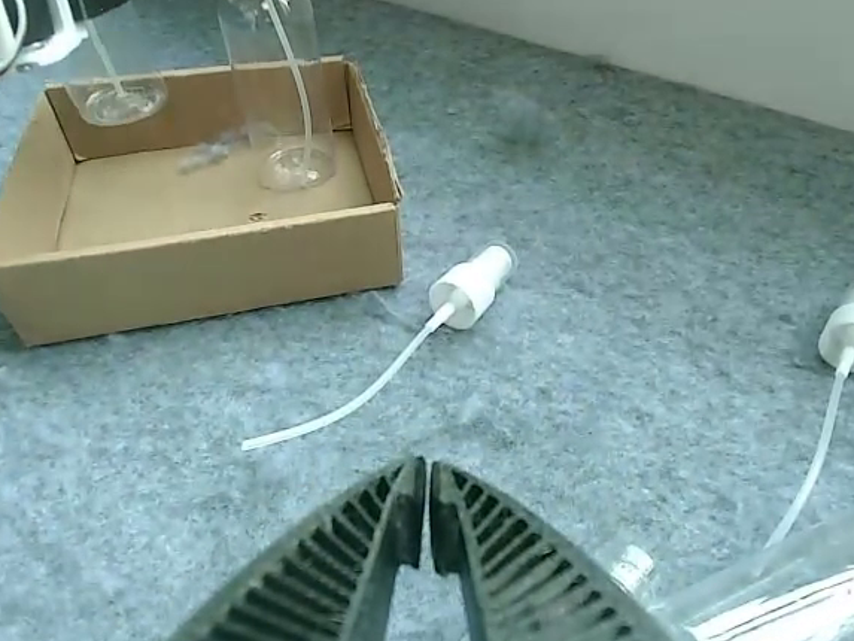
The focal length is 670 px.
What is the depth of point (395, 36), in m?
0.484
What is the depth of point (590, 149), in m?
0.379
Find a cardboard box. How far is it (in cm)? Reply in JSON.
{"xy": [108, 191], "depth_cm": 33.9}
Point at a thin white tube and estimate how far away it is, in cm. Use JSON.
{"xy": [441, 315], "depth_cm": 26.3}
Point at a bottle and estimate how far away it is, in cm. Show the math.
Pixel: (267, 23)
Endpoints: (236, 91), (323, 77)
Span in the image = sqrt((323 - 236)**2 + (91 - 77)**2) = 88 px
Actual span ~ 4.1 cm
Distance = focal length * actual span / span in the image = 670 * 4.1 / 88 = 31.2 cm
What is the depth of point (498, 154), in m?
0.375
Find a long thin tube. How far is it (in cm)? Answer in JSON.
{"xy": [289, 52], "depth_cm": 30.0}
